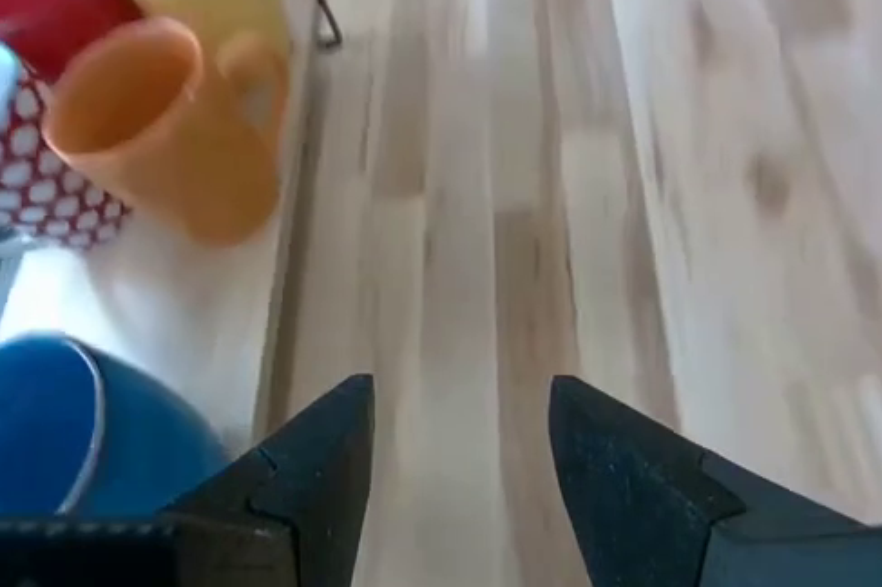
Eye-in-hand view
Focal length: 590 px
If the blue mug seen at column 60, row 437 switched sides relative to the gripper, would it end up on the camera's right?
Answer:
yes
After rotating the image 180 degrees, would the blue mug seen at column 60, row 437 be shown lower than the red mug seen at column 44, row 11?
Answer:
no
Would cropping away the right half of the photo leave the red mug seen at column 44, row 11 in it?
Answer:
yes
